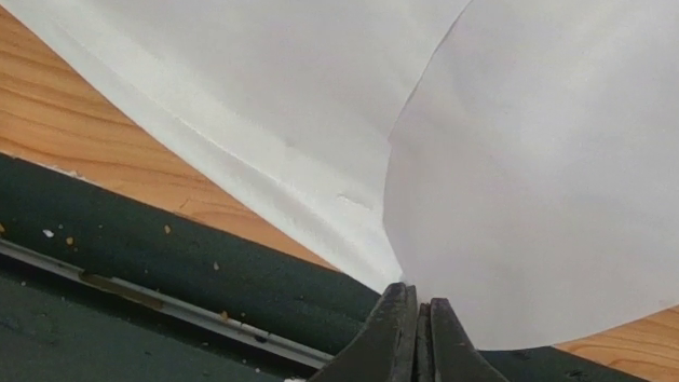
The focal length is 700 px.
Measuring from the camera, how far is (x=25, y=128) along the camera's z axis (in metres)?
0.219

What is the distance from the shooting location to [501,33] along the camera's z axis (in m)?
0.174

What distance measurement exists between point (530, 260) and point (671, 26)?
0.229 feet

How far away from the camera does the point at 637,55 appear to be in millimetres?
166

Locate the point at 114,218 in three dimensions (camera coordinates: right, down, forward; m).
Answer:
(-0.071, 0.009, 0.232)

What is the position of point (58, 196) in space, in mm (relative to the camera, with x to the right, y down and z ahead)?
(-88, 2, 233)

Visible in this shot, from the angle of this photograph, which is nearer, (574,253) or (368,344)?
(368,344)

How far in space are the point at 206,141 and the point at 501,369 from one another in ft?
0.353

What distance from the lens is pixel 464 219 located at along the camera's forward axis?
0.188 metres

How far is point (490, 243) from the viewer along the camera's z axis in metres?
0.188

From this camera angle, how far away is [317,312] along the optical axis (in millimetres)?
218

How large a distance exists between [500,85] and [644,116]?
37mm

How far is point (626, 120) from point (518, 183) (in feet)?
0.105

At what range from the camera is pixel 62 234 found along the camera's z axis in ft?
0.788

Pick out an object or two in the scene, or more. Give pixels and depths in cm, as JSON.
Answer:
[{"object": "white cloth", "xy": [279, 12], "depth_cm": 18.8}]

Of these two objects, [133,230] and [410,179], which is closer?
[410,179]

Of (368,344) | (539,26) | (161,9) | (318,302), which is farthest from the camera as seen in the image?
(318,302)

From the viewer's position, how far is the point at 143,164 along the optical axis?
21.1 centimetres
